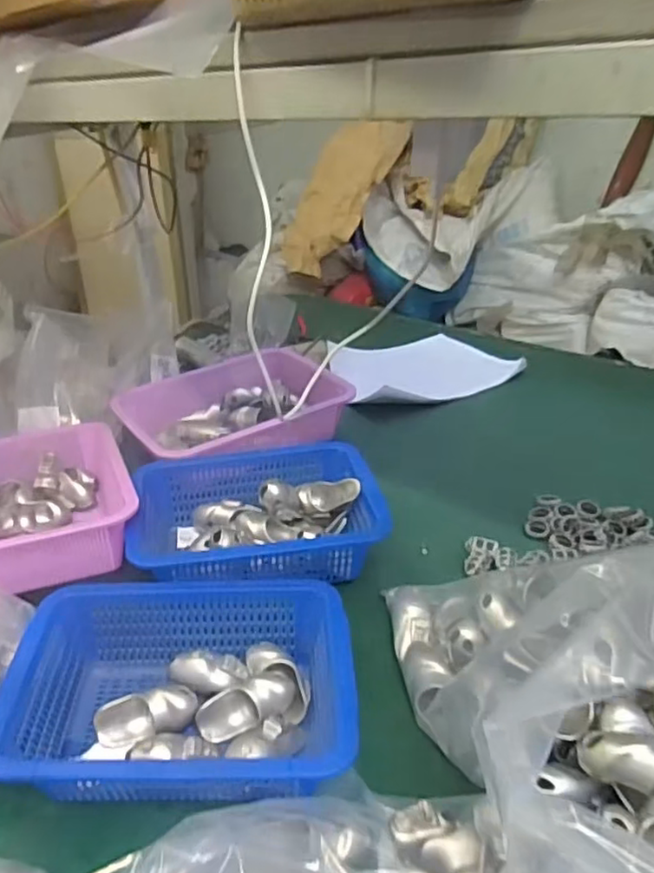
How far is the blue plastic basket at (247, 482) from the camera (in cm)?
70.9
